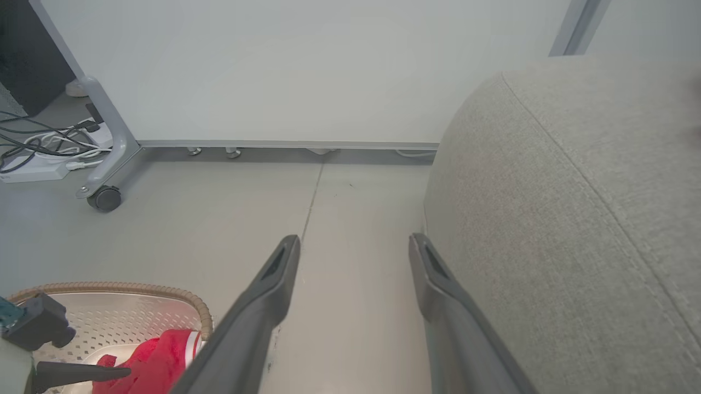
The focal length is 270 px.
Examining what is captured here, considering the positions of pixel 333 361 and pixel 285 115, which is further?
pixel 285 115

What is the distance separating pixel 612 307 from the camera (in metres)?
0.13

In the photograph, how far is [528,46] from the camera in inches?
19.76

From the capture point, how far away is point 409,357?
398 millimetres

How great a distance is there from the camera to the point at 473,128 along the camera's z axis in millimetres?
291

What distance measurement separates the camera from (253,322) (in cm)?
7.1

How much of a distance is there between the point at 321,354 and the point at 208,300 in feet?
0.71

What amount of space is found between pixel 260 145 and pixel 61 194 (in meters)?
0.53

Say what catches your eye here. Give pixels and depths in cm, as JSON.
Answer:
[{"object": "caster", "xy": [104, 197], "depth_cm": 59.6}]

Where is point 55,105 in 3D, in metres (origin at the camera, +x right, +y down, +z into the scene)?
(-1.200, -0.374, 1.052)

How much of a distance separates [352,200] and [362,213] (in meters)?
0.05

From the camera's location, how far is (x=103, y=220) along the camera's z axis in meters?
0.60

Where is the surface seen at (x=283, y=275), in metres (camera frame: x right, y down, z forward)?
(-0.021, 0.026, 0.088)

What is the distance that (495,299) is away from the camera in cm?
19.9

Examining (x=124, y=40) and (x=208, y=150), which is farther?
(x=208, y=150)

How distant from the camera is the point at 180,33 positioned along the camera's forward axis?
1.630 feet

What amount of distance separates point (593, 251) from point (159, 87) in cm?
74.5

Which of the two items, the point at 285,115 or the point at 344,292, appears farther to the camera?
the point at 285,115
